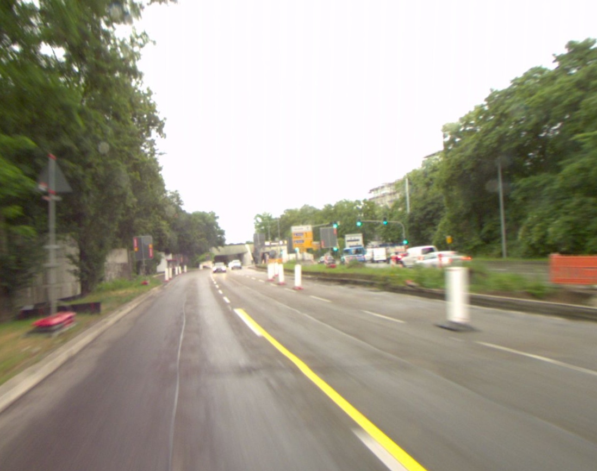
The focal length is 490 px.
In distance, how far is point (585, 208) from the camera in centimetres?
4312

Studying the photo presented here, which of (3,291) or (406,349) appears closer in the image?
(406,349)

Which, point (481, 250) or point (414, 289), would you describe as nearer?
point (414, 289)

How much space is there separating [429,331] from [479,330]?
41.4 inches

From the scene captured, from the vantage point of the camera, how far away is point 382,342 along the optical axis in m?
10.0

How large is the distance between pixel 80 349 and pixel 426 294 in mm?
14903

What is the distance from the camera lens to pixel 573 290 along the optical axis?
18.6m

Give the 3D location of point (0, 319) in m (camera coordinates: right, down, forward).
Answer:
(-9.53, 2.66, 13.95)

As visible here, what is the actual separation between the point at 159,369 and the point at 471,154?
2022 inches

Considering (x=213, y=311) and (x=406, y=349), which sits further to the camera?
(x=213, y=311)

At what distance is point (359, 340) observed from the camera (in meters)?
10.4

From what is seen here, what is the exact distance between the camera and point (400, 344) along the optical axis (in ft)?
32.7

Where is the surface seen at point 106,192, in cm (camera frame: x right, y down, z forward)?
(-969, -214, 2331)

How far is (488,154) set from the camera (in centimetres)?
5102

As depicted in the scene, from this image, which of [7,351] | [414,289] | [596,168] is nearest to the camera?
[7,351]

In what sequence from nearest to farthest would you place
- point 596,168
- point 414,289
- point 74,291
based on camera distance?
point 414,289, point 74,291, point 596,168

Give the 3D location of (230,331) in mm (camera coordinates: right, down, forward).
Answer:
(-1747, 2335, 11758)

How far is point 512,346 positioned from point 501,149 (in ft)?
145

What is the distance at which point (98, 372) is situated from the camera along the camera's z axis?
23.5 ft

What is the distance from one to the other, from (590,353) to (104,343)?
8630 millimetres

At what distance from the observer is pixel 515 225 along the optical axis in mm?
55848

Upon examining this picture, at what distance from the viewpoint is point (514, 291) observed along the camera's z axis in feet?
61.3

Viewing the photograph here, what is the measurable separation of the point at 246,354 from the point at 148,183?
162 ft
